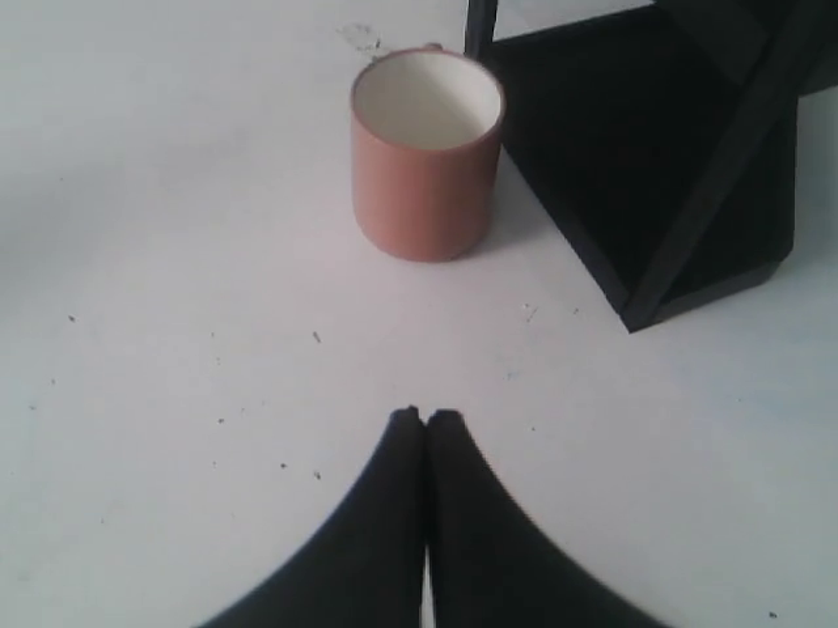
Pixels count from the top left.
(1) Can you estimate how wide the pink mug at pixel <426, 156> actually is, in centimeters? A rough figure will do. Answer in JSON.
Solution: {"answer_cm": 8}
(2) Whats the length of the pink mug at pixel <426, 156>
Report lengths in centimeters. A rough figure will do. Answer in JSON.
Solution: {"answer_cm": 12}
